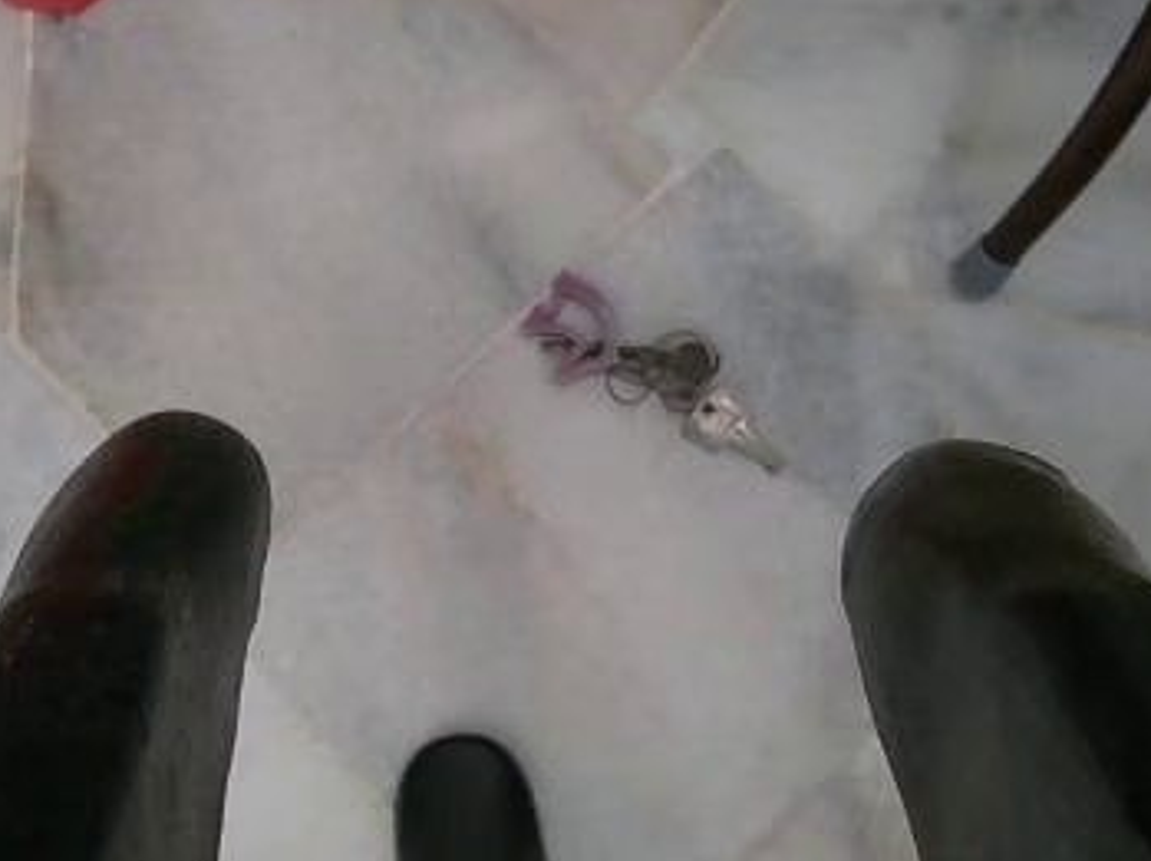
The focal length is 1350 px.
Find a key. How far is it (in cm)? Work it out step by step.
Location: (723, 430)
Endpoints: (695, 409), (780, 452)
Apparent size = sqrt((780 - 695)^2 + (452 - 409)^2) = 95 px
True size: about 4.9 cm
Depth = focal length * true size / apparent size = 1350 * 4.9 / 95 = 69.6 cm
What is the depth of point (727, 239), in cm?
70.8
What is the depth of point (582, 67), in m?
0.723
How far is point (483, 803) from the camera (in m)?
0.644
